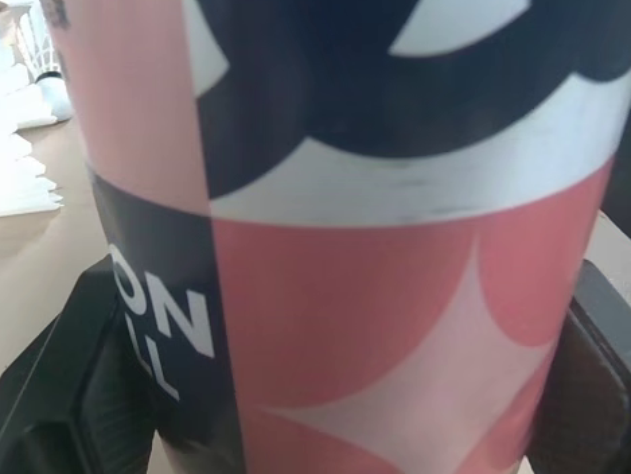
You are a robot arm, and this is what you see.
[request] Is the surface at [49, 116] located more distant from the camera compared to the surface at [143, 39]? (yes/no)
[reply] Yes
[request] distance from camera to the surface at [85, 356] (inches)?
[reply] 2 inches
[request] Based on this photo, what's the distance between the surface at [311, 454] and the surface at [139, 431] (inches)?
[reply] 1 inch
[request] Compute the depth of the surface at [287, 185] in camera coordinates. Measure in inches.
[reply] 2 inches
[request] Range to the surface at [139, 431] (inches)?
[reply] 3 inches
